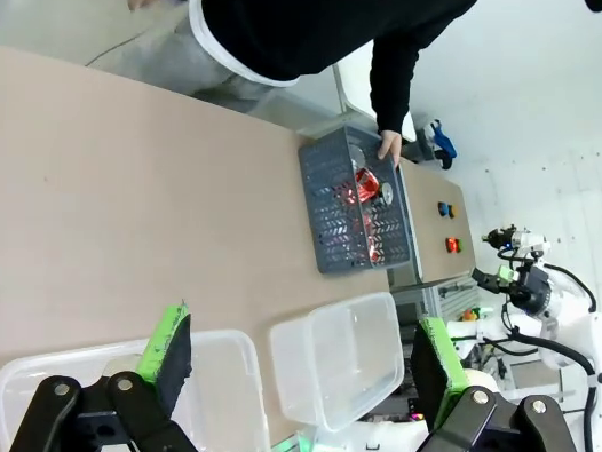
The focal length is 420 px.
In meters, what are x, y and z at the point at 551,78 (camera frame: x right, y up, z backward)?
(1.530, 0.882, -2.094)

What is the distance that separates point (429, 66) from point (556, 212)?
1.168 metres

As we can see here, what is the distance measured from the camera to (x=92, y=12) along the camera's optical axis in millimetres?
1407

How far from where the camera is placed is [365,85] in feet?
4.098

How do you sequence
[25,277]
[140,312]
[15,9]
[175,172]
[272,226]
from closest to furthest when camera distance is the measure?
[25,277] → [140,312] → [175,172] → [272,226] → [15,9]

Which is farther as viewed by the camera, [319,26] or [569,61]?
[569,61]

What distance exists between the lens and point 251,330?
0.658 m

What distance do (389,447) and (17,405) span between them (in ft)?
2.492

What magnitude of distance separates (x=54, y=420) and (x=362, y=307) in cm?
91.0

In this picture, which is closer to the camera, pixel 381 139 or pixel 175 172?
pixel 175 172

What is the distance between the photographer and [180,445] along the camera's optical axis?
0.267ft

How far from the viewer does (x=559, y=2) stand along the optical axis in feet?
5.654

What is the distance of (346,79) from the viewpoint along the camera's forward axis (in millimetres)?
1157

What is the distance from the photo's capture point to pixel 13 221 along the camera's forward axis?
39.0 cm

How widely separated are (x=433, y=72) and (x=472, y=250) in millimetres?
1096

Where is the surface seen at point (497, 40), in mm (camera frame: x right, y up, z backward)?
(1144, 1057, -2047)

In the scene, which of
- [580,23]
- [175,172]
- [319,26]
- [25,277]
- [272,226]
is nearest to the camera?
[25,277]

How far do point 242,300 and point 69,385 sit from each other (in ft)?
1.864

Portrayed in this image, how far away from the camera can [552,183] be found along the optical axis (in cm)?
217.1

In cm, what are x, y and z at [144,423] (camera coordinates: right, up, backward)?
(-3.7, -4.8, -8.8)

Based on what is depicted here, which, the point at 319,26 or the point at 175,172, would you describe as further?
the point at 319,26

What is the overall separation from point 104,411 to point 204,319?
509mm

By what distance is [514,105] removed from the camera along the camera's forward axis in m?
2.266
